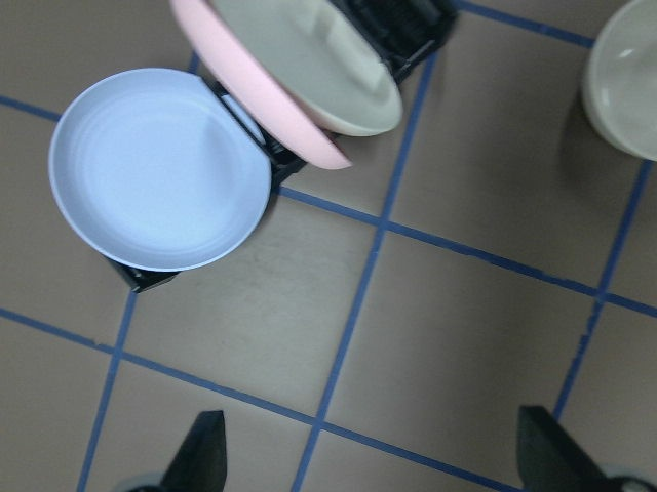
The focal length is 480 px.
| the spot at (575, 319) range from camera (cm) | 51 |
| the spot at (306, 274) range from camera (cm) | 52 |
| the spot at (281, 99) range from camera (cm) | 30 |
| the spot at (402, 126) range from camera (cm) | 50 |
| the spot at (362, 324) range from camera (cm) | 52 |
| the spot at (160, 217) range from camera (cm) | 50 |
